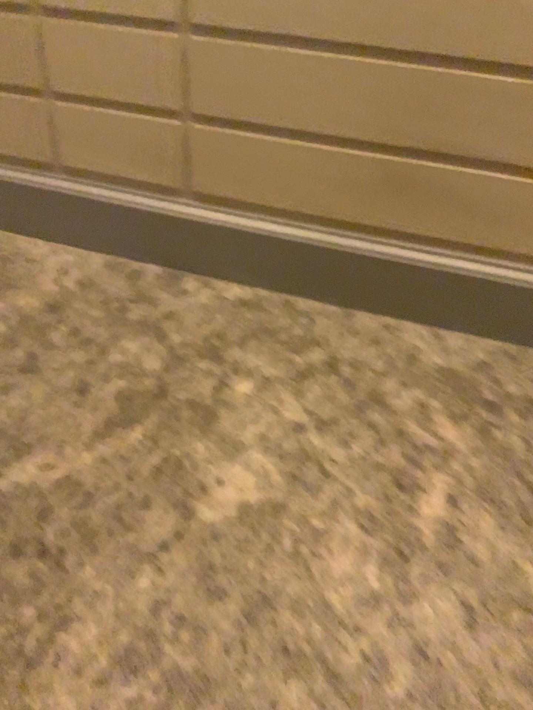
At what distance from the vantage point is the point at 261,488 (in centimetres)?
165

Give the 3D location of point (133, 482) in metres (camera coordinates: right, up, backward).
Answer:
(-0.36, -0.37, -1.63)

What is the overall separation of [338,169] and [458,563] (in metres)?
1.41

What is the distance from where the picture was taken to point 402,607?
1388 millimetres

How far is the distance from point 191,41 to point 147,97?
28 centimetres

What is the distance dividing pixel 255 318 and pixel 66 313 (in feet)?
2.36

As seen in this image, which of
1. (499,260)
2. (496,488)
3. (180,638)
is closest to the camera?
(180,638)

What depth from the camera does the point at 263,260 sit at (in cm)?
244

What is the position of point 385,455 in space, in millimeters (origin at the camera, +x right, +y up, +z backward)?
(362, -323, -1785)

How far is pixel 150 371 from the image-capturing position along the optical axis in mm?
2012

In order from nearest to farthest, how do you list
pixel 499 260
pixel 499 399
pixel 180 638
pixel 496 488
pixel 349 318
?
pixel 180 638
pixel 496 488
pixel 499 399
pixel 499 260
pixel 349 318

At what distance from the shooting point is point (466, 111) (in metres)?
1.96

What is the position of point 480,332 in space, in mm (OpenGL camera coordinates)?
(838, 57, -2318)

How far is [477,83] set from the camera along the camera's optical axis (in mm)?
1904

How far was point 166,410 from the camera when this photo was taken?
73.5 inches

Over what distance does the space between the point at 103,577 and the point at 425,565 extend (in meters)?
0.78

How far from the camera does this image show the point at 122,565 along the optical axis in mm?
1421

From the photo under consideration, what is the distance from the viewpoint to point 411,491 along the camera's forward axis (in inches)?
66.0

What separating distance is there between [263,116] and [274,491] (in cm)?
135

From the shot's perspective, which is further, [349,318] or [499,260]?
[349,318]

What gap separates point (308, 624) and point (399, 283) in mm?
1392

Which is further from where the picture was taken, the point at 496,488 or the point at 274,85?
the point at 274,85
